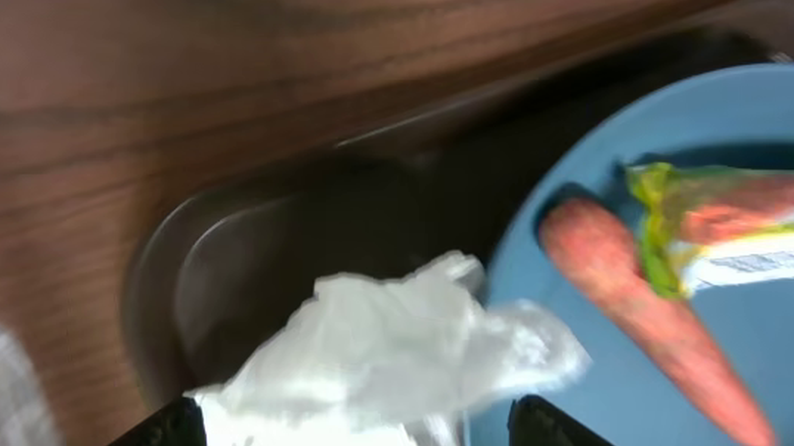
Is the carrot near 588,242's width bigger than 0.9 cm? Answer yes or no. yes
